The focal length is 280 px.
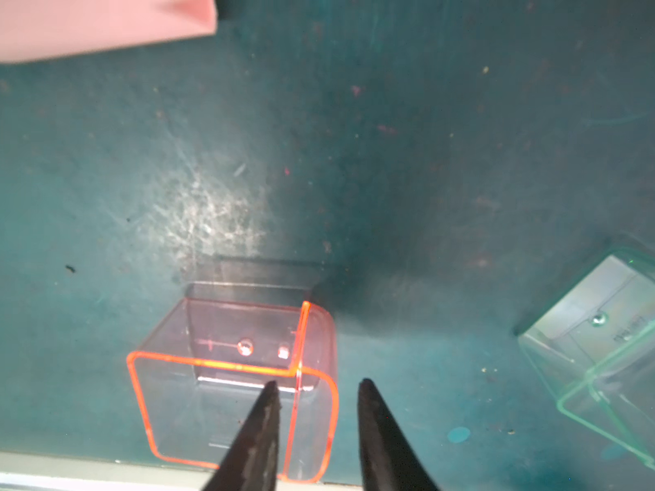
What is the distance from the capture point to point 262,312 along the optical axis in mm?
104

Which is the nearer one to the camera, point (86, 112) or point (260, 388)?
point (86, 112)

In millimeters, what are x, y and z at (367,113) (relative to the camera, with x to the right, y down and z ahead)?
(11, -34, 77)

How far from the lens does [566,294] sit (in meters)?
0.106

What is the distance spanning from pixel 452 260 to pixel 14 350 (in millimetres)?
181

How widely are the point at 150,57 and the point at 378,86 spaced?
0.199ft

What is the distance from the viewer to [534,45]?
72mm

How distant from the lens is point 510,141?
8.2cm

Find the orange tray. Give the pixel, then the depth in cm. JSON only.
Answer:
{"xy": [236, 399], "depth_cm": 11.7}

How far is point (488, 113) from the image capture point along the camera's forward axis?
0.078m

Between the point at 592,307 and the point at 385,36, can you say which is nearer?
the point at 385,36

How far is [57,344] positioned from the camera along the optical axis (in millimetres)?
110

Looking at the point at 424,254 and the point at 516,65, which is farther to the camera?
the point at 424,254

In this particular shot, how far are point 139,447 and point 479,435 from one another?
0.577 feet

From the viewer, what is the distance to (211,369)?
0.111 metres

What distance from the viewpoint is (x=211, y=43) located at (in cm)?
6.8

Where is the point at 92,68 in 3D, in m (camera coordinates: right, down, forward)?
(-0.063, -0.044, 0.069)

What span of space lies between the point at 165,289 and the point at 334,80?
0.290 feet
